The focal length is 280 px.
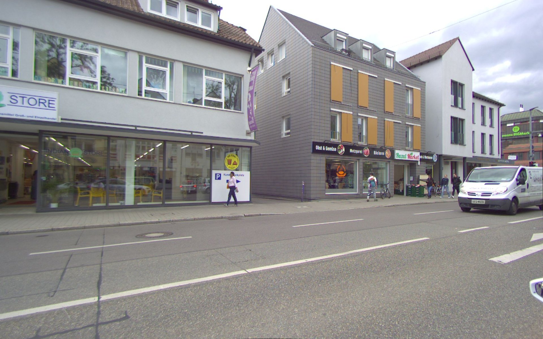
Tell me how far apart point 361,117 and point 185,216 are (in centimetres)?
1415

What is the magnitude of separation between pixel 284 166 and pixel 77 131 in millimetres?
11584

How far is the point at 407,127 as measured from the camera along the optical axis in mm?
21842

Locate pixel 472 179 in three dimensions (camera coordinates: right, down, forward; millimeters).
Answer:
(8965, 356, 12562)

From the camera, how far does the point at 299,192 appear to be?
17.3m

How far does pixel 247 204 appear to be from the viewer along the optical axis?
532 inches

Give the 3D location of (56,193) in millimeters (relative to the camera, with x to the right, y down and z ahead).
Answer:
(-8528, 846, 10943)

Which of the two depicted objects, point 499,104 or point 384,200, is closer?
point 384,200

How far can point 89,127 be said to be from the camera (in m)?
10.1

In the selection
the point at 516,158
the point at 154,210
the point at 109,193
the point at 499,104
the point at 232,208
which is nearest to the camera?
the point at 154,210

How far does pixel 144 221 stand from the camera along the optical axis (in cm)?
890

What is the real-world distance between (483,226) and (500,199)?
15.4 feet

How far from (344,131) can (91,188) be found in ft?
46.5

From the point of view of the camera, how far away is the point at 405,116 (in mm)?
21332

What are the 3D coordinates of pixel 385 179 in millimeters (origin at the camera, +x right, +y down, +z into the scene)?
(8196, 588, 20415)

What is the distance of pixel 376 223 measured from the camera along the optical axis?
27.4 feet

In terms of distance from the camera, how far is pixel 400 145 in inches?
828

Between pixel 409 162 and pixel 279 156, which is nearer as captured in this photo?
pixel 279 156

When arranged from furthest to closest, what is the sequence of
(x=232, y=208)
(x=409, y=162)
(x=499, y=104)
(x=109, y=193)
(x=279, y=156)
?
(x=499, y=104) > (x=409, y=162) > (x=279, y=156) > (x=109, y=193) > (x=232, y=208)

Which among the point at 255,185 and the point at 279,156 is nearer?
the point at 279,156

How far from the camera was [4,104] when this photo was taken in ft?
29.7

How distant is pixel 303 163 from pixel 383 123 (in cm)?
734

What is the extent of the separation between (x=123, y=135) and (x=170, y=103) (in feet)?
7.85
